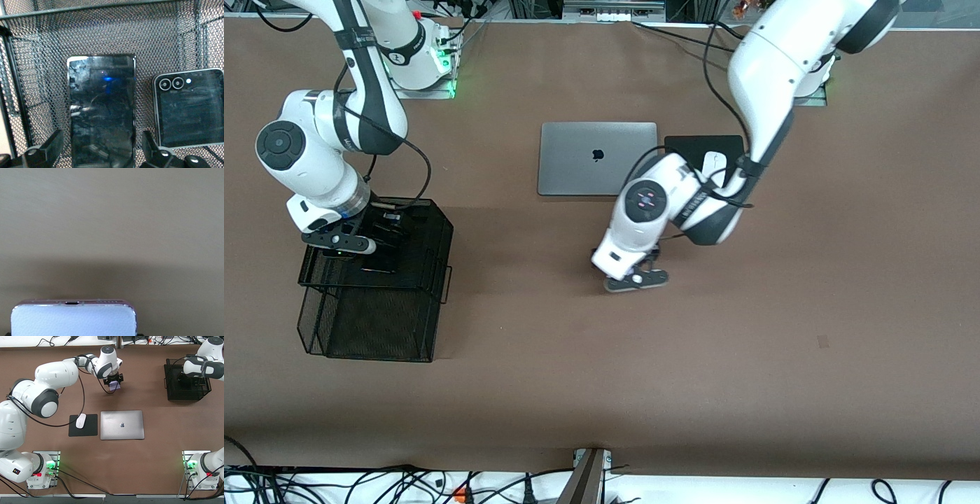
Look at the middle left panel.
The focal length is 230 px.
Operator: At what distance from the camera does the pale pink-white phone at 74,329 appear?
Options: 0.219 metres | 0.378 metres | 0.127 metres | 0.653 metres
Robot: 0.127 metres
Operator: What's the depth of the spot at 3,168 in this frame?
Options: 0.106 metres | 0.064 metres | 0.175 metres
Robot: 0.175 metres
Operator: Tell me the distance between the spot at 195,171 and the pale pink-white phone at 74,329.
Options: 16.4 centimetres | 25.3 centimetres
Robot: 16.4 centimetres
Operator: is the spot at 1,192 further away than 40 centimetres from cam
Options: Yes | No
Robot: No
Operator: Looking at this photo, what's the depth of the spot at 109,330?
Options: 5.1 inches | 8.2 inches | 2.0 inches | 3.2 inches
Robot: 5.1 inches
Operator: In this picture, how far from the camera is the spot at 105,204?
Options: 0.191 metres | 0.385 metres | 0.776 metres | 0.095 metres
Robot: 0.191 metres
